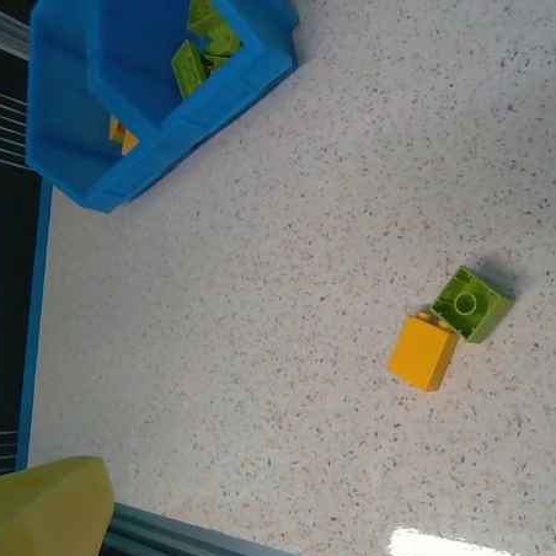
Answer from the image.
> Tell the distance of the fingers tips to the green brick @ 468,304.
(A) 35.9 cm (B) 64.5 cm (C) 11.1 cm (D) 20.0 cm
(D)
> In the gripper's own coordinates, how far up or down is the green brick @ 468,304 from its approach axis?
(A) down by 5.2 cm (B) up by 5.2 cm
(A)
